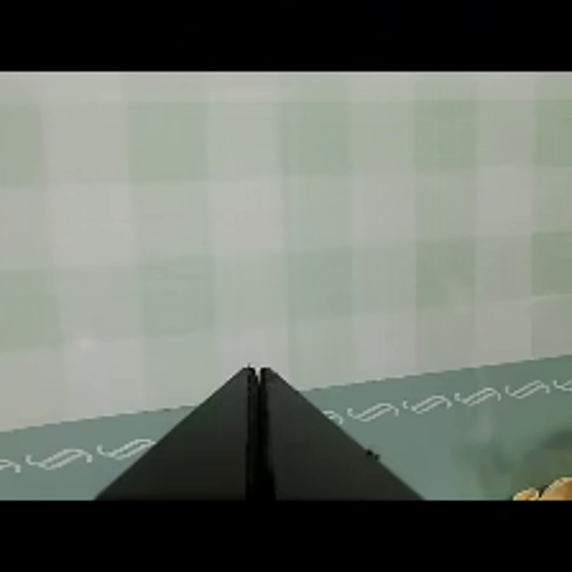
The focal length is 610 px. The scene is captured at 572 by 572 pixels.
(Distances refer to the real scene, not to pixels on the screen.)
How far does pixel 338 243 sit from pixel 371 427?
0.110 metres

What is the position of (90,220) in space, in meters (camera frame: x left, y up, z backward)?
(0.087, 0.037, -0.302)

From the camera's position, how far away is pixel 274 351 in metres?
0.337

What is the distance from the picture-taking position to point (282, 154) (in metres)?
0.323

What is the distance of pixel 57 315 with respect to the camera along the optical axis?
30.4cm

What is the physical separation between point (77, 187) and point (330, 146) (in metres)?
0.133

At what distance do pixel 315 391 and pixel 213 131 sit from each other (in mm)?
153

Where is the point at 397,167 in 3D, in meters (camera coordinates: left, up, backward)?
(-0.073, 0.072, -0.342)

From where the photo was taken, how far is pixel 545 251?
1.235 feet

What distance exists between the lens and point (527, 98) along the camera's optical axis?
357 mm

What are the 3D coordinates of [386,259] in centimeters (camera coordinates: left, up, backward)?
(-6.8, 2.1, -34.8)

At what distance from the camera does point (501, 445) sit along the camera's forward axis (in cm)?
38.6

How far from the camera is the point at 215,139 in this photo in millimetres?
312

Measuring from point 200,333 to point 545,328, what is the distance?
0.714ft

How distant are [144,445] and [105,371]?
45 millimetres

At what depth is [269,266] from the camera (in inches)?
12.99

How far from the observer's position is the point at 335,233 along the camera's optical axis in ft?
1.108

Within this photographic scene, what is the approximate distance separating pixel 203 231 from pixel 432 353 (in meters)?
0.155
